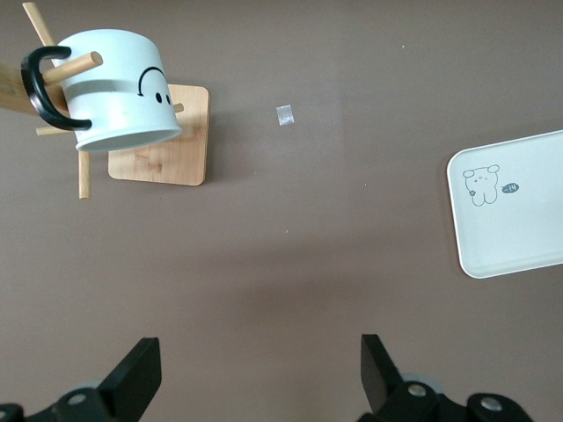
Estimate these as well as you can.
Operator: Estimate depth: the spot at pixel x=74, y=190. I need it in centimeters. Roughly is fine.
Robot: Approx. 58 centimeters
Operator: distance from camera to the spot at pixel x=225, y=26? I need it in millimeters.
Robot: Approx. 540 millimeters
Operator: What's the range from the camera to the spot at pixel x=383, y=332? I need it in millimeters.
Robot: Approx. 594 millimeters
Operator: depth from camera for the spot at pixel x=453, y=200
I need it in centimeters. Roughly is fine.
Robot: Approx. 56 centimeters
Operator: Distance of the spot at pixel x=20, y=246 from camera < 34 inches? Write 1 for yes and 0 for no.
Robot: 1
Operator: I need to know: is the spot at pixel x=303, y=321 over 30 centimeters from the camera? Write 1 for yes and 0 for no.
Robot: 1
